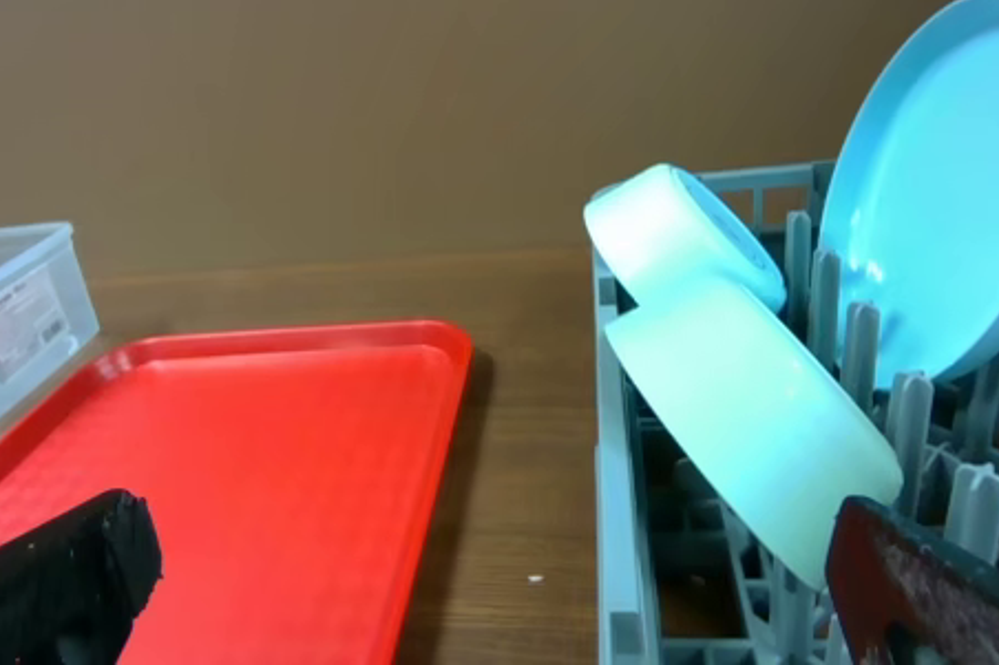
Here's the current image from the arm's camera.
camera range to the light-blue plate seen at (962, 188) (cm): 33.6
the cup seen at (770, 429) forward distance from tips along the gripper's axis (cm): 10.1
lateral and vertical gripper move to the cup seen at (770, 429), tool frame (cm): 8.4 right and 6.1 down
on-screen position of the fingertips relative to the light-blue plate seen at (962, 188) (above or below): below
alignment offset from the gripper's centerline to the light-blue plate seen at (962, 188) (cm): 22.4 right and 3.5 down
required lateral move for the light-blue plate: right
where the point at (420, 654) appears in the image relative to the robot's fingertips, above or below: below
